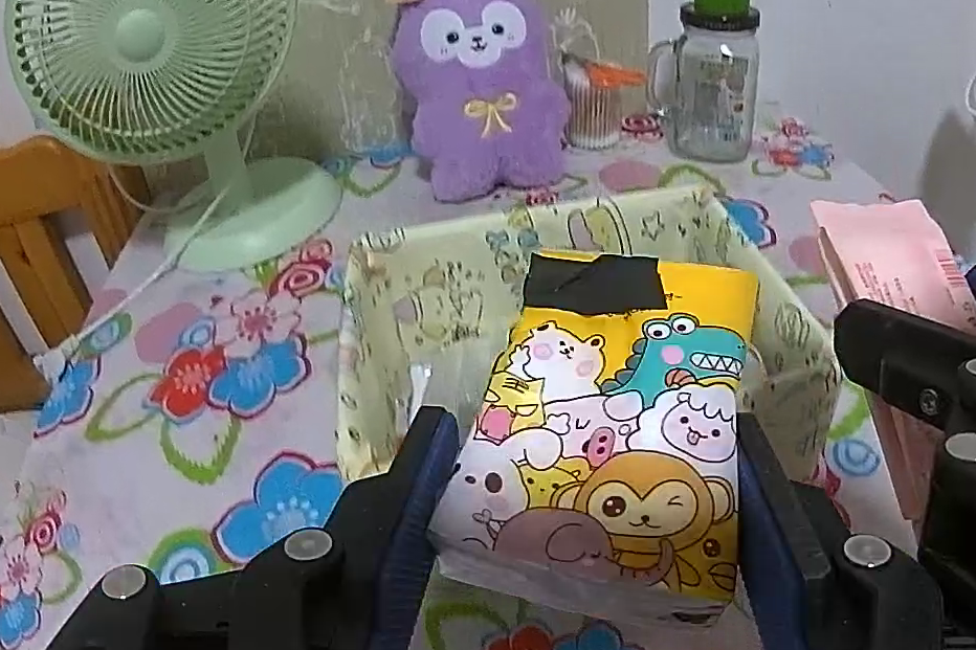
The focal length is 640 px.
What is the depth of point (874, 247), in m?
0.15
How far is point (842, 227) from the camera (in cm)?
15.7
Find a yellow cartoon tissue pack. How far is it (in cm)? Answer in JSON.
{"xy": [616, 435], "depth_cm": 10.6}
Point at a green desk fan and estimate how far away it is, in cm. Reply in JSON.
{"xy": [154, 47], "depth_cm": 32.5}
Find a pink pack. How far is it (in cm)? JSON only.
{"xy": [888, 246], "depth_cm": 15.3}
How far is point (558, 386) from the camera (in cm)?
11.4
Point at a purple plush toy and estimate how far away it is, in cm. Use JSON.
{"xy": [480, 90], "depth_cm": 51.5}
